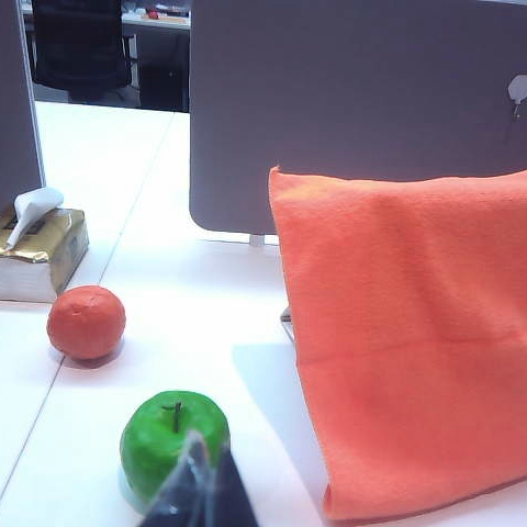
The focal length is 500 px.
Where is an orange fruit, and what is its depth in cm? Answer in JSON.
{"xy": [88, 323], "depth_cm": 46.3}
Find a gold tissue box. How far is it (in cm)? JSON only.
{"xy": [23, 256], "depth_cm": 55.0}
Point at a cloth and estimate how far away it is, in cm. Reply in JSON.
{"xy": [435, 328], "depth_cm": 38.2}
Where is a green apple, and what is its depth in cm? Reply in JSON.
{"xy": [174, 437], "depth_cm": 34.9}
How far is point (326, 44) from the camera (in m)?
0.593
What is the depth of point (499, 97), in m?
0.632
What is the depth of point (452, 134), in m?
0.656
